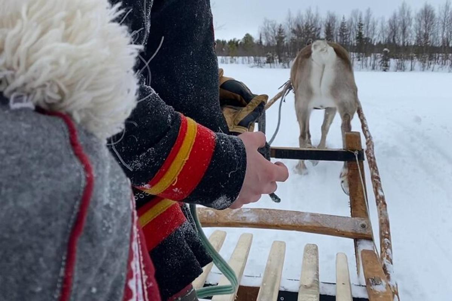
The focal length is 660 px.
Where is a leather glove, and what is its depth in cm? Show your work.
Pixel: (239, 104)
Endpoints: (222, 69), (252, 131)
Size in pixels = sqrt((252 - 222)^2 + (131 - 69)^2) = 69 px
True size: about 14.4 cm
Depth = focal length * true size / size in pixels = 660 * 14.4 / 69 = 137.7 cm
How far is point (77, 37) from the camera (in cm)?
73.1
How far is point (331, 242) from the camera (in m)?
2.86
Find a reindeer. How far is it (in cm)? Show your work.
Pixel: (324, 93)
Endpoints: (322, 41), (347, 193)
Size in pixels = sqrt((347 - 322)^2 + (193 - 41)^2) = 154 px
True size: about 99.7 cm
Depth = focal length * true size / size in pixels = 660 * 99.7 / 154 = 427.3 cm
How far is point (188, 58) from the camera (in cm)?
112.9
